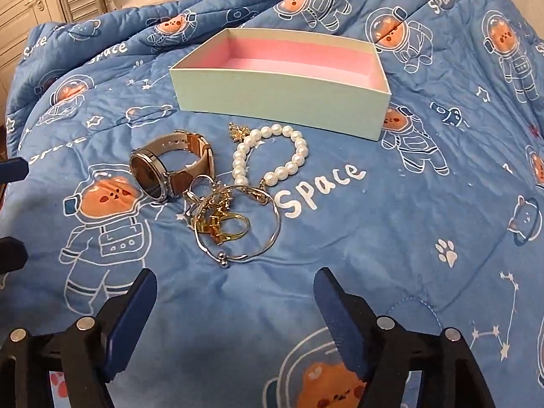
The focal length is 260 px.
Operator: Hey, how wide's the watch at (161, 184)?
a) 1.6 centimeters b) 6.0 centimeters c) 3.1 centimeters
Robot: b
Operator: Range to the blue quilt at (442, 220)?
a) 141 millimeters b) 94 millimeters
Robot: a
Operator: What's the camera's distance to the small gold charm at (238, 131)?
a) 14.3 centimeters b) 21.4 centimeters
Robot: b
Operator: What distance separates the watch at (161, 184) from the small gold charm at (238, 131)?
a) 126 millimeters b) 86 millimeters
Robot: b
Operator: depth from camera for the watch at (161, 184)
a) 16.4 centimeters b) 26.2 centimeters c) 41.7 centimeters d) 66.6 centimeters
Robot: a
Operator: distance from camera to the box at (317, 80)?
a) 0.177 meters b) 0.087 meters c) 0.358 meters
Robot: a
